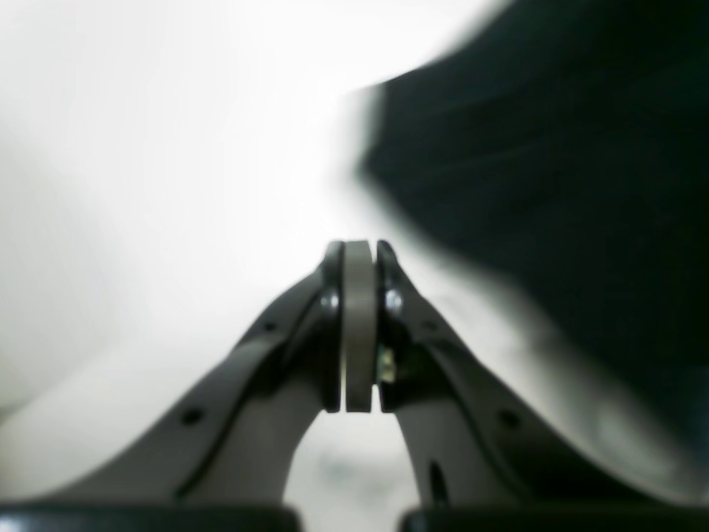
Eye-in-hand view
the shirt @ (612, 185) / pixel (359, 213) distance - 0.135 m
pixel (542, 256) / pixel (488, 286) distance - 0.033 m
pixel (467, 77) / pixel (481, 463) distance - 0.208 m
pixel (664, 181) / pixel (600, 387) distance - 0.114 m
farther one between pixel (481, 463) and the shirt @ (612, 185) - the shirt @ (612, 185)
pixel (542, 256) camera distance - 0.222 m
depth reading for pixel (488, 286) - 0.230 m
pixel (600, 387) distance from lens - 0.221 m
